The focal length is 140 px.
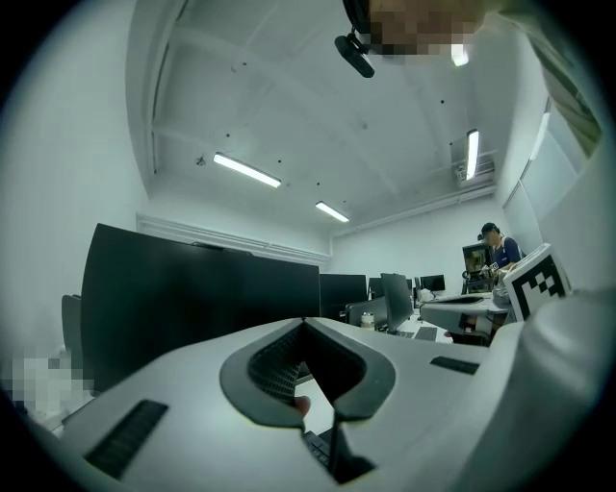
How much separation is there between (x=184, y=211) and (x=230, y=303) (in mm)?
3291

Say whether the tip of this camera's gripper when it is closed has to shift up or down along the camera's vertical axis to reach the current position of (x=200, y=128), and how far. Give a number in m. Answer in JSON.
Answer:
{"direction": "up", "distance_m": 2.024}

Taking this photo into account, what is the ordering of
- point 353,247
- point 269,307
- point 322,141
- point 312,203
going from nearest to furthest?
1. point 269,307
2. point 322,141
3. point 312,203
4. point 353,247

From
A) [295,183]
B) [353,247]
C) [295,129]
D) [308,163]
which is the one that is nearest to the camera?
[295,129]

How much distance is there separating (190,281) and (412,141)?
3489mm

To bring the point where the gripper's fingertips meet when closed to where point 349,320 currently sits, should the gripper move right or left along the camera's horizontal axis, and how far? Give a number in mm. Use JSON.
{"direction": "right", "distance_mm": 248}

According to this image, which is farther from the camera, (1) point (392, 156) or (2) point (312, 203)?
(2) point (312, 203)

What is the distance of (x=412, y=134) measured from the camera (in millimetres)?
1871

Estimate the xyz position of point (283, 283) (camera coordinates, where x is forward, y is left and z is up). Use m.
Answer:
(0.343, 0.056, -0.091)

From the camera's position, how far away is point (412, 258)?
327.0 cm

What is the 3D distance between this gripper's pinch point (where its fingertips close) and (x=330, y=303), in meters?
0.951

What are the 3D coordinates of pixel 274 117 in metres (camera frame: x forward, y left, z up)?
(1.782, 0.491, 1.999)

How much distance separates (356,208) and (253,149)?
3.176 metres

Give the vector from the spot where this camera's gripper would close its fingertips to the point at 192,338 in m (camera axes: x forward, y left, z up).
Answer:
(0.080, 0.209, -0.109)

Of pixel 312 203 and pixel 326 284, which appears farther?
pixel 312 203

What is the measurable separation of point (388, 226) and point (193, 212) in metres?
4.921

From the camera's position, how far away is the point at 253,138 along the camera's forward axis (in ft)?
6.855

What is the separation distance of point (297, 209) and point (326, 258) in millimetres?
1874

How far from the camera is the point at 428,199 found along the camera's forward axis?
298.3 cm

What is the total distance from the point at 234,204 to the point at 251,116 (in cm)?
196.1

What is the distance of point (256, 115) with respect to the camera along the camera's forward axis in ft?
5.607

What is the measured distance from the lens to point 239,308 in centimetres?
26.2

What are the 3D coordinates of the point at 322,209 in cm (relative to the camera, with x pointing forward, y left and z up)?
(326.2, -37.4, 86.6)

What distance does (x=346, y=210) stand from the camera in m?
4.313

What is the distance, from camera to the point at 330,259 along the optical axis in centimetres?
504.0

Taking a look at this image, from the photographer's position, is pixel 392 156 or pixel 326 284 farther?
pixel 392 156

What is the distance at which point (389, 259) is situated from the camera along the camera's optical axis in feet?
12.089
